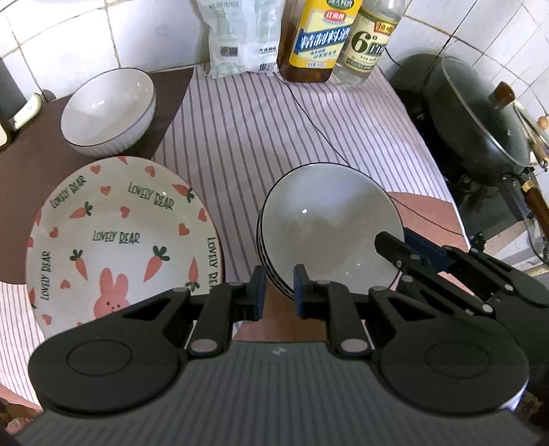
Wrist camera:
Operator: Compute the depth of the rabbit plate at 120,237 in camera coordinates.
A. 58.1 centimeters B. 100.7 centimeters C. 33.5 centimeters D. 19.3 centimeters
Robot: D
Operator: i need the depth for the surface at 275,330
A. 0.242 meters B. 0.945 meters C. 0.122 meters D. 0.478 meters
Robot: A
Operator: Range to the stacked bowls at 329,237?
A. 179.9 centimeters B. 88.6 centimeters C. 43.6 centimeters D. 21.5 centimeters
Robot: D
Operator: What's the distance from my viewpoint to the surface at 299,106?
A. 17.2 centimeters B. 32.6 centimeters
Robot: B
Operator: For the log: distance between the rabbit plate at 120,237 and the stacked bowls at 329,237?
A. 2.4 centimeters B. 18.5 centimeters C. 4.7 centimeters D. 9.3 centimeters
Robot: B
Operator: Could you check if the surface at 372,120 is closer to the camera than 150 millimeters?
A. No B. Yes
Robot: A
